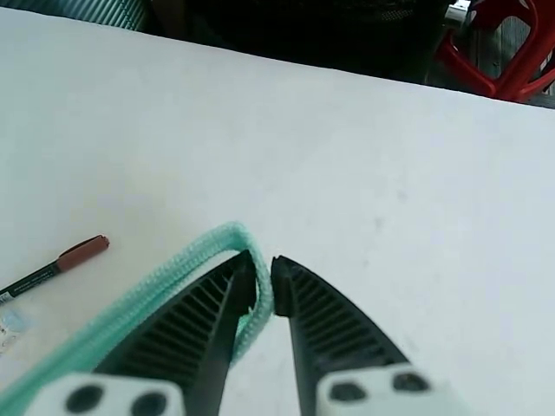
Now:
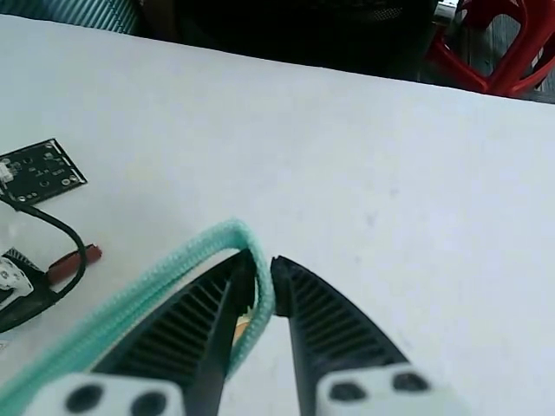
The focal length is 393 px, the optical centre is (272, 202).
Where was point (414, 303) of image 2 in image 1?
[416, 307]
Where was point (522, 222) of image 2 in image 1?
[527, 229]
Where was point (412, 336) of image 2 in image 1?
[413, 340]
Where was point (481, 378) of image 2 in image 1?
[482, 384]
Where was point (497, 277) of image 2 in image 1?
[500, 284]
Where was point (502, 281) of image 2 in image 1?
[505, 287]
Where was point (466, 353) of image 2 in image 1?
[468, 358]
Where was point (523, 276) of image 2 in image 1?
[526, 282]
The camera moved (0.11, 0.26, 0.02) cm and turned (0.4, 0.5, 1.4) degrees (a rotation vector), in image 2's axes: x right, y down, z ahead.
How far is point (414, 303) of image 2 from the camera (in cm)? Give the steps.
Match in image 1: (416, 307)
Lens distortion: small
With the camera's turn undone = (416, 307) rotated by (-0.4, -0.5, -1.4) degrees = (415, 306)
Shift in y = 306 - 303 = 3 px, too small to triangulate
Depth by eye ≈ 29.1 cm
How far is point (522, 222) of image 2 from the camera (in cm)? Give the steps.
Match in image 1: (527, 229)
Lens distortion: small
With the camera's turn undone = (527, 229) rotated by (-0.4, -0.5, -1.4) degrees = (523, 225)
Shift in y = 225 - 222 = 3 px, too small to triangulate
Depth by eye ≈ 30.0 cm
